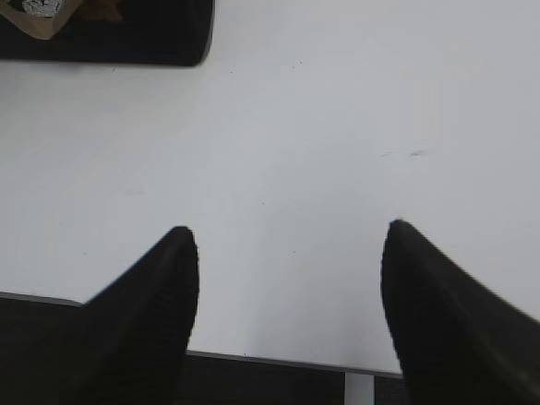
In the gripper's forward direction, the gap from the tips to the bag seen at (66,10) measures 0.292 m.
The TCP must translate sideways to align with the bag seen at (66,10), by 0.176 m to the left.
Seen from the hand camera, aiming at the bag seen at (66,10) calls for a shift up.
